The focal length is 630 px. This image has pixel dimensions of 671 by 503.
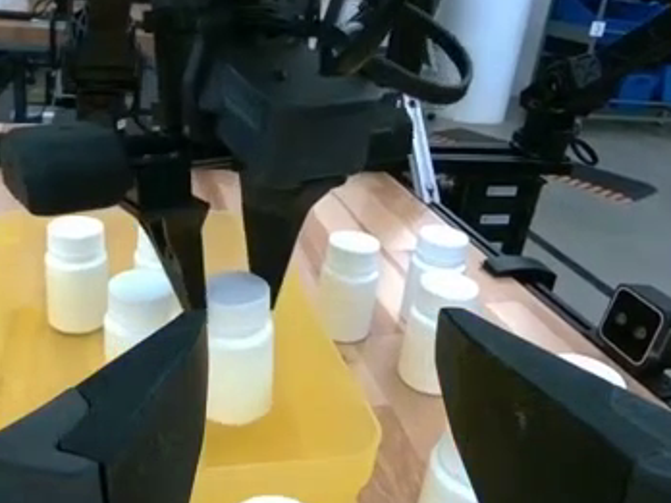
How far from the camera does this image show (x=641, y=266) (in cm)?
293.4

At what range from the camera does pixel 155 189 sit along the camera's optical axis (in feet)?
0.805

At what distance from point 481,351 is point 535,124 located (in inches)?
34.10

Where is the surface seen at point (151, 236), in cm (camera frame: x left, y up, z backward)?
(8.3, 0.7, -27.3)

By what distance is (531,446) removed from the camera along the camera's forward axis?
0.255ft

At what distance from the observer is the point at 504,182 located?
2.895 ft

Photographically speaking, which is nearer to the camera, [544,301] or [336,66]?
[336,66]

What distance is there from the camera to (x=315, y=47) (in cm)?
24.4

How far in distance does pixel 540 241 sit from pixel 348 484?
2.915 m

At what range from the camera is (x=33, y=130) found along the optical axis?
0.746 ft

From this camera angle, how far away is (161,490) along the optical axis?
0.251ft

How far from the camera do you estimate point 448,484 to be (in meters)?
0.266

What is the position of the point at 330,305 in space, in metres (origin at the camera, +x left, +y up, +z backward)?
(0.004, -0.037, -0.436)

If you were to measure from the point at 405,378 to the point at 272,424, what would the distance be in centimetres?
9.9

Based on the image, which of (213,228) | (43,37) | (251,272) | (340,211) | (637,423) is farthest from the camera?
(43,37)

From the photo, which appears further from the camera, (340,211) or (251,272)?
(340,211)

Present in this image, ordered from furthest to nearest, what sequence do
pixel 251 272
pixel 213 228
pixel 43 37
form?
pixel 43 37 → pixel 213 228 → pixel 251 272

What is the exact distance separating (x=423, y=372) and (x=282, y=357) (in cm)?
8.8

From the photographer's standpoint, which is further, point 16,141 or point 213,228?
point 213,228

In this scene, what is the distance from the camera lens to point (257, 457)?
1.074 ft

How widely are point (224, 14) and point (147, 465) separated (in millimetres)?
200

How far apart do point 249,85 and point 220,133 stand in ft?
0.091

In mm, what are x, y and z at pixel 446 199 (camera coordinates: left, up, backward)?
(-148, 71, -864)
